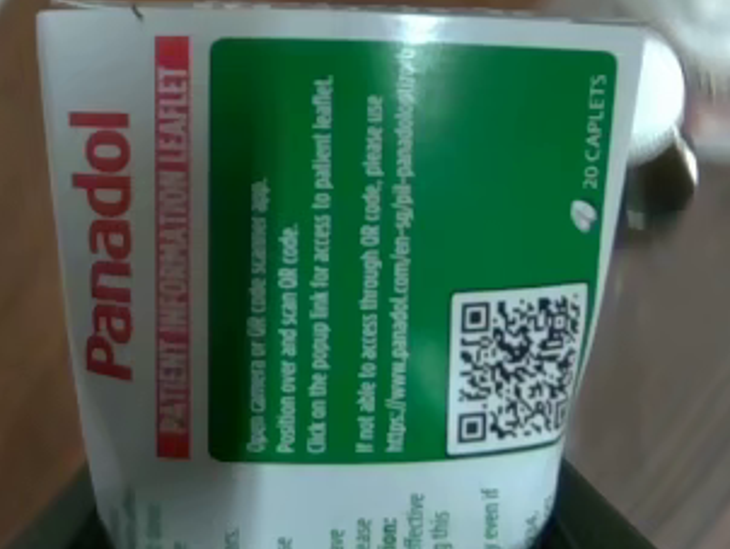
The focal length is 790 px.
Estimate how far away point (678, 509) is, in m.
0.272
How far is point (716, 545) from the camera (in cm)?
26.7
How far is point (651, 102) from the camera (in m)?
0.191
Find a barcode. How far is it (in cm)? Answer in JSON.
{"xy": [518, 327], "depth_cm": 6.7}
